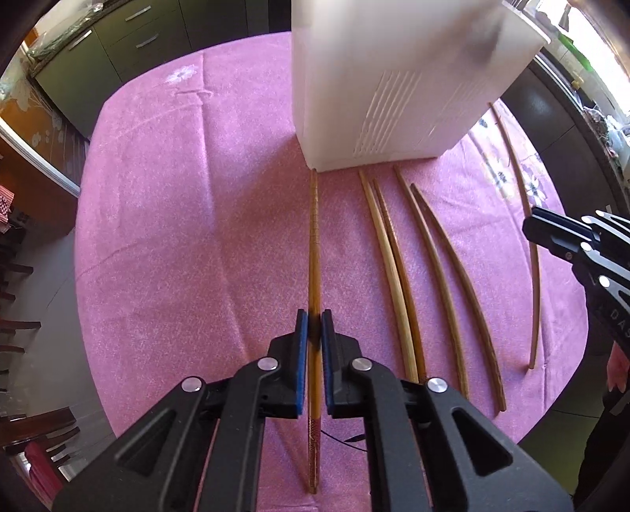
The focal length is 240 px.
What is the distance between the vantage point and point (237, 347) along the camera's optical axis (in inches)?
5.68

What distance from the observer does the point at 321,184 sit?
175mm

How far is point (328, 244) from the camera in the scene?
165 millimetres

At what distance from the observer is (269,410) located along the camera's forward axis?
67 mm

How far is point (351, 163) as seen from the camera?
6.65 inches

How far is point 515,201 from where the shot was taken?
0.631ft

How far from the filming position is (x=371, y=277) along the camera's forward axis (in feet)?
0.531

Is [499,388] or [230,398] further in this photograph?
[499,388]

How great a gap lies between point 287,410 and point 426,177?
19.9 centimetres

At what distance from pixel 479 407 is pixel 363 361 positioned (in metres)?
0.169

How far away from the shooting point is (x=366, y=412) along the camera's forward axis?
0.067 meters

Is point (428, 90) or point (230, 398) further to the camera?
point (428, 90)

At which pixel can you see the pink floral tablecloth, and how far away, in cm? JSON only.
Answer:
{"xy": [177, 236], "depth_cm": 15.8}

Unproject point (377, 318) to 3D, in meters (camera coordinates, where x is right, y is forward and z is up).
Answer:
(0.043, 0.156, -0.041)

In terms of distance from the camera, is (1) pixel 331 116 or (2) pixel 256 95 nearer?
(1) pixel 331 116

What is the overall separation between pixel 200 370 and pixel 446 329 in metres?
0.180

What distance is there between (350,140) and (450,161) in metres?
0.123

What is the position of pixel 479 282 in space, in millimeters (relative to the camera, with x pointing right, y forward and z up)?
(140, 168, -20)
